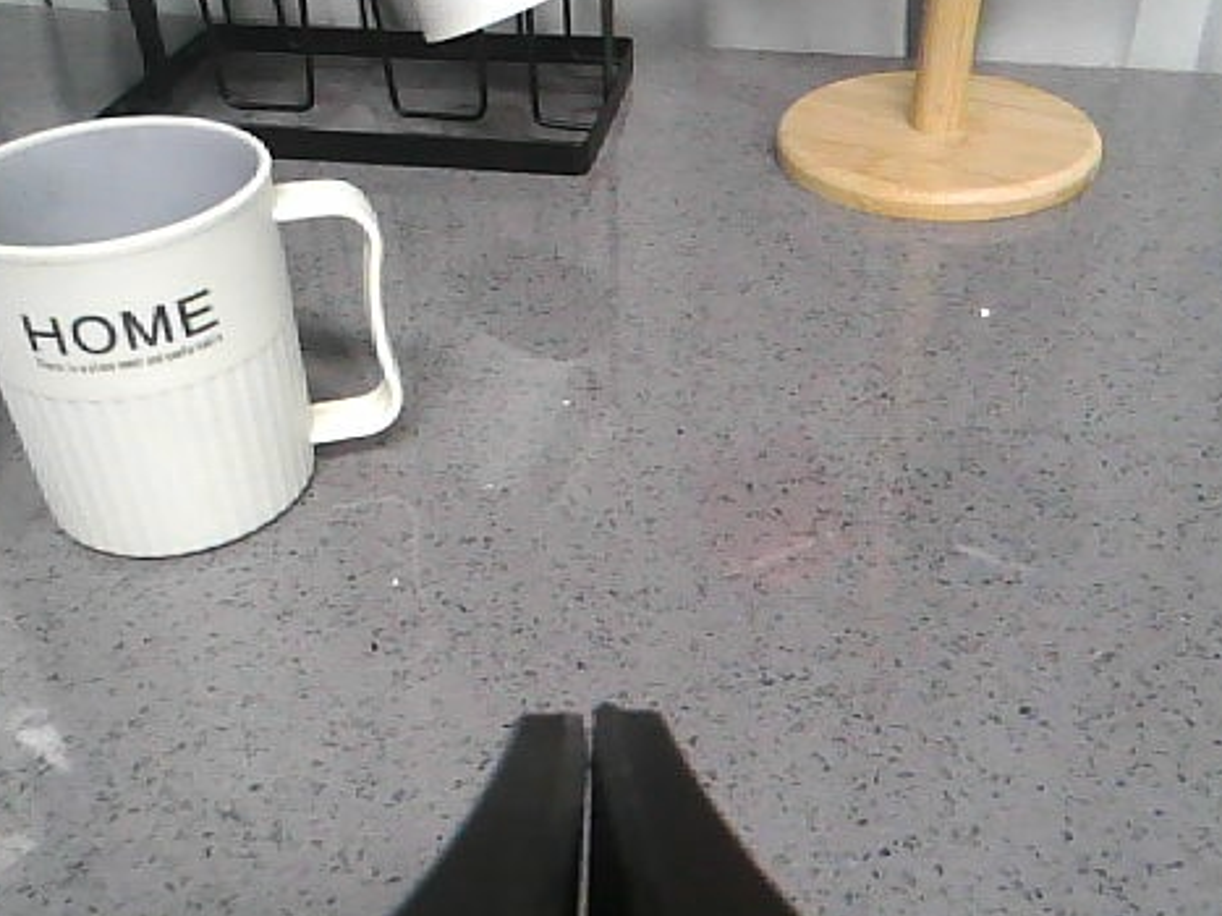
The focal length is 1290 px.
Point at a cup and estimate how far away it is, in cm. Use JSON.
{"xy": [111, 249], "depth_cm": 30.3}
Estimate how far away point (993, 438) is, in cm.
39.4
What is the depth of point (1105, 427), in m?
0.396
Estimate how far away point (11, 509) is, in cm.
38.0
